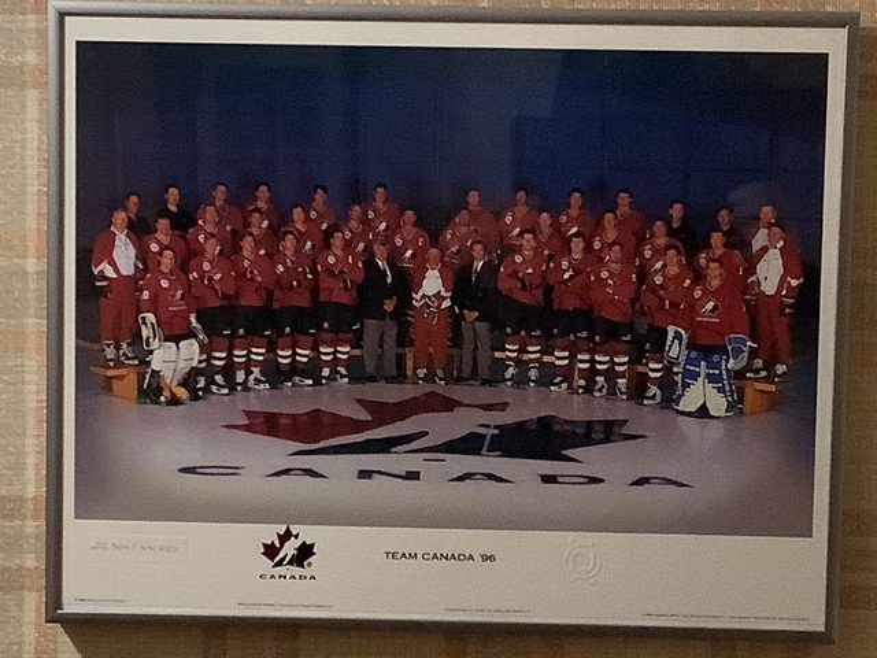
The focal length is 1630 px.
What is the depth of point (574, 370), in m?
1.004
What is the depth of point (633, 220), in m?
0.999
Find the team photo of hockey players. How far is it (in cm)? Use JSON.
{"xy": [448, 289], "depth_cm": 100.7}
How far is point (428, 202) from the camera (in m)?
1.004
